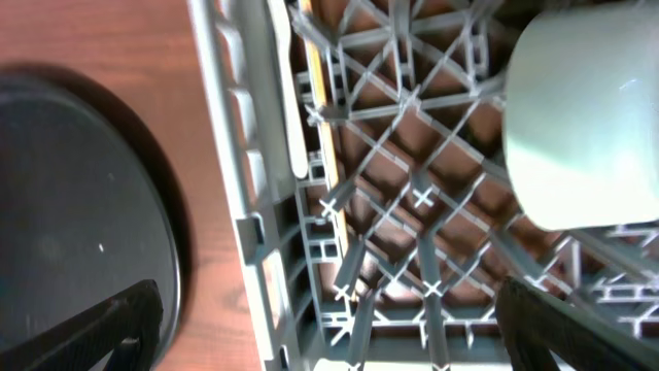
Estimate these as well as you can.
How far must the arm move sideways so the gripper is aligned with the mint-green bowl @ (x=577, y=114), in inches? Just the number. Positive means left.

-4

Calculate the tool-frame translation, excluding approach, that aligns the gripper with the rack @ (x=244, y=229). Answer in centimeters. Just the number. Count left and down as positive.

+5, +4

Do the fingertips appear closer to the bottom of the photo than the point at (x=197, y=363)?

no

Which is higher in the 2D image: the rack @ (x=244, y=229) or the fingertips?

the rack @ (x=244, y=229)

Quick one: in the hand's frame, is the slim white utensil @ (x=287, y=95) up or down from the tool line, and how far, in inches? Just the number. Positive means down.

-1

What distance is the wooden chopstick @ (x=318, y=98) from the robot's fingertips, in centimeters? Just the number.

19

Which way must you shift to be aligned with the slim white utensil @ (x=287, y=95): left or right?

left

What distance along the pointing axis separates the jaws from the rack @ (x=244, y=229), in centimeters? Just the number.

10

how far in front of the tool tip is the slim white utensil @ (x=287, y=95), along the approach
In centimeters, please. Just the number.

19

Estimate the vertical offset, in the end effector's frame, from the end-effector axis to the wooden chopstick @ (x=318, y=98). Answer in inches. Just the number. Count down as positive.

-1

